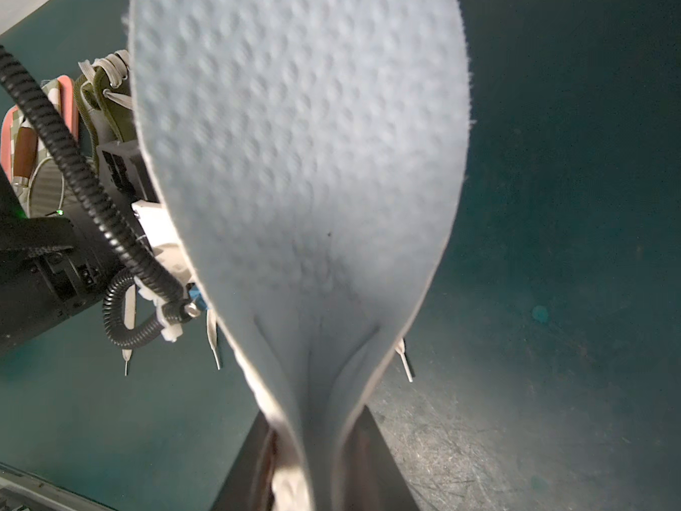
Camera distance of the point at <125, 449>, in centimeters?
The point at <125, 449> sits about 39.2 centimeters away.

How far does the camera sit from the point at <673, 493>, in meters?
It's about 0.228 meters away.

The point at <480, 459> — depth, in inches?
10.2 inches from the camera.

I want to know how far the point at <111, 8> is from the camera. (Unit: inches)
18.3 inches.

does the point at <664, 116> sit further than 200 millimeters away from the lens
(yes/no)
Yes.

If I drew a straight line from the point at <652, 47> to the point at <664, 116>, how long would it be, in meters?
About 0.046 meters.

